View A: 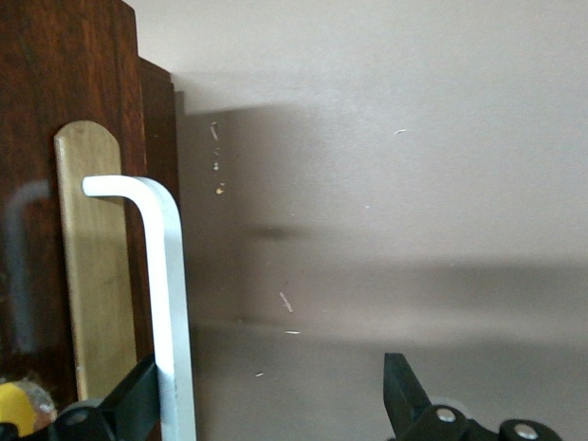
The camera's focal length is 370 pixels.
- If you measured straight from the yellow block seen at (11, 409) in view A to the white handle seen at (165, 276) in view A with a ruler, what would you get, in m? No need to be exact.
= 0.07
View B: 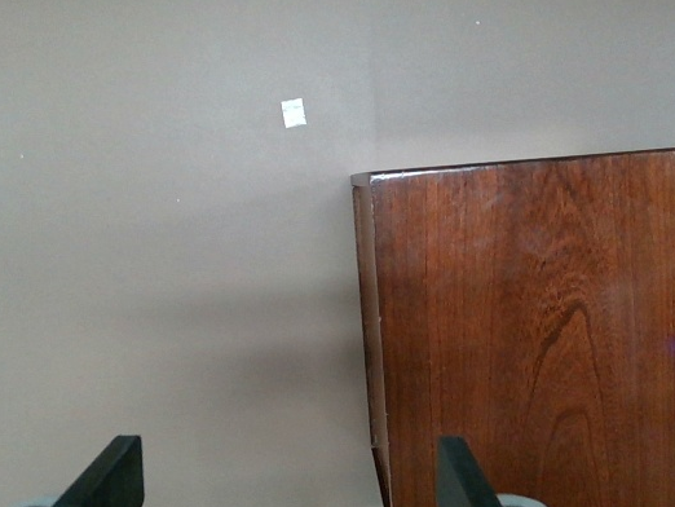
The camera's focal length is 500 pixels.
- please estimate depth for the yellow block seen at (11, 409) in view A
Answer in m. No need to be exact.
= 0.13
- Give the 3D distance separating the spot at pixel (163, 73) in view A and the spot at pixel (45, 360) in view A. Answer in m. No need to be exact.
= 0.21
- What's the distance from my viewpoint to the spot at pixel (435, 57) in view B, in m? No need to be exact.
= 0.57
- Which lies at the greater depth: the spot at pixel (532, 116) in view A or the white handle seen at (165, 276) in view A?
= spot at pixel (532, 116) in view A
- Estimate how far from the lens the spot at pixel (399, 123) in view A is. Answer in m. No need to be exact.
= 0.25
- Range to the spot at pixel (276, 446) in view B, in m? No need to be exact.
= 0.62
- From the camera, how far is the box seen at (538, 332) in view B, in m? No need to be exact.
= 0.40
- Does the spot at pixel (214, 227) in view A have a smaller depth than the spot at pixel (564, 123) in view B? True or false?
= True.
